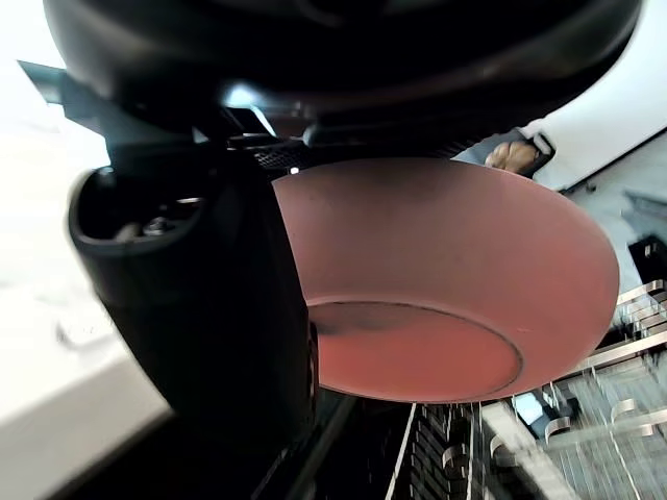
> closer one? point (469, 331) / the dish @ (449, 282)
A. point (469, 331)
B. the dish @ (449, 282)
B
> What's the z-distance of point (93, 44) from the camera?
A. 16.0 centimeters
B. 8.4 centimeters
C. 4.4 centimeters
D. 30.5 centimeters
C
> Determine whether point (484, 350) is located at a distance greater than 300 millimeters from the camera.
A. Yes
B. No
B
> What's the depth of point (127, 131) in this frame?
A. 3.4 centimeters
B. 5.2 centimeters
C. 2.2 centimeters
B
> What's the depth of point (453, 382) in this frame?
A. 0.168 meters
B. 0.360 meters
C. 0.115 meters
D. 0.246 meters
A
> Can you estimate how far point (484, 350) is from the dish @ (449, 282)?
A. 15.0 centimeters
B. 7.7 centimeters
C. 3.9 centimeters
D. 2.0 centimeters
B
